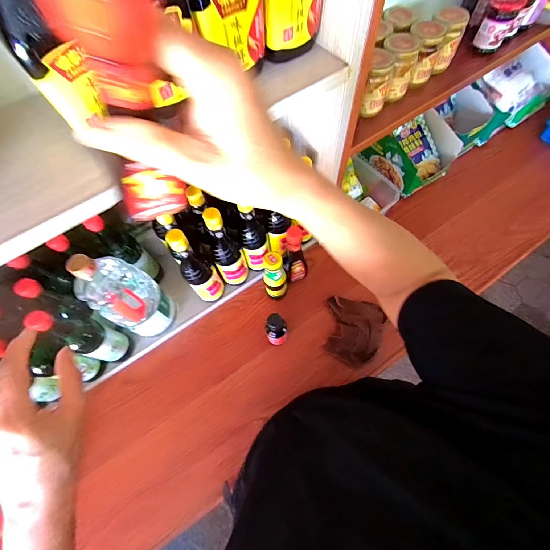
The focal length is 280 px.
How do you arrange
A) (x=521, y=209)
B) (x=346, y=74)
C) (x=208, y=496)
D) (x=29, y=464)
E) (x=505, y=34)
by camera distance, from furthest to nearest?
1. (x=521, y=209)
2. (x=505, y=34)
3. (x=208, y=496)
4. (x=346, y=74)
5. (x=29, y=464)

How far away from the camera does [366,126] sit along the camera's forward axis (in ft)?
1.923

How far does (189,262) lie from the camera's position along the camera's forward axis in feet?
1.839

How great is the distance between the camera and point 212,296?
67.0cm

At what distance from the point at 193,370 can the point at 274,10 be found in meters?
0.654

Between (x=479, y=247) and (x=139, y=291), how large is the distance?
859 mm

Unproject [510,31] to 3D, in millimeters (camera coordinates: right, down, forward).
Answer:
(539, -558, 644)

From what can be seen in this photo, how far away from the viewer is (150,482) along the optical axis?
1.854ft

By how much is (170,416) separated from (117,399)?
124mm

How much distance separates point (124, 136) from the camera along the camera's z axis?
138mm

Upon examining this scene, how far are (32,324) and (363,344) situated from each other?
0.624 metres

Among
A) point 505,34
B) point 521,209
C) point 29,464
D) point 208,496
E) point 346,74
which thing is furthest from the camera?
point 521,209

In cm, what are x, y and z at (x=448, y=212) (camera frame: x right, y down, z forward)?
(52.8, -19.0, 85.9)

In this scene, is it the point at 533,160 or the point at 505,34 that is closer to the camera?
the point at 505,34

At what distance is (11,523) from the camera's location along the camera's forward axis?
0.743 ft

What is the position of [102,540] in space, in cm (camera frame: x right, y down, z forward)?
(-31.4, 48.2, 51.3)

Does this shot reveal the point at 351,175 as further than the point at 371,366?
Yes

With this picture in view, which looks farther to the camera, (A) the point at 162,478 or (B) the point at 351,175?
(B) the point at 351,175

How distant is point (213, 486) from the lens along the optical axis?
57.2cm

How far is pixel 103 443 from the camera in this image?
1.894ft

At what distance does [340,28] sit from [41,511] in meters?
0.593

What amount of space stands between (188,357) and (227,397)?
13.0 cm

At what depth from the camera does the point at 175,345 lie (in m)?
0.682
